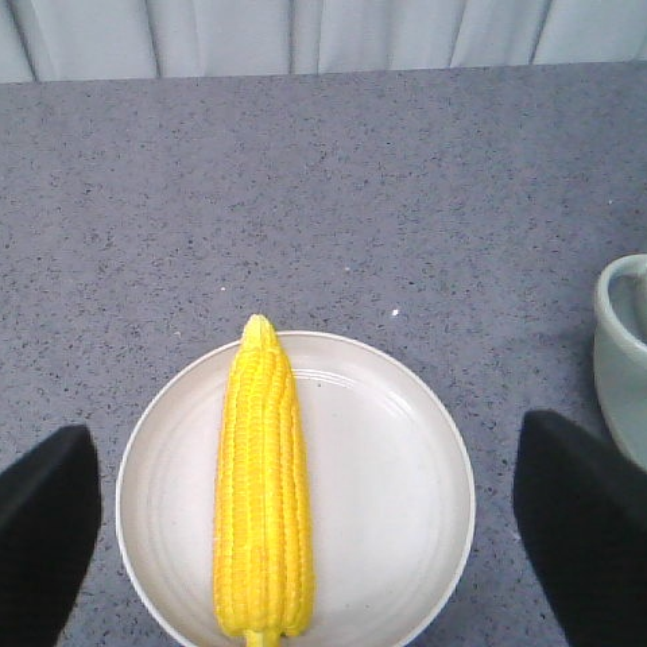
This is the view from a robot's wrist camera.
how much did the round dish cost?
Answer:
i can't tell its price from the photo.
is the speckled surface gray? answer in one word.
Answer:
yes
Tell me the along-axis distance from the gripper's tips to the white plate @ <388, 457>. Use mm. Roughly is fine.
Answer:
234
How far to the left or right of where the gripper is pointing is the white plate @ <388, 457> in mm? Roughly is fine. Count right as positive.
Answer:
54
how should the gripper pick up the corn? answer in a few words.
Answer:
grip across its narrow width, near the middle
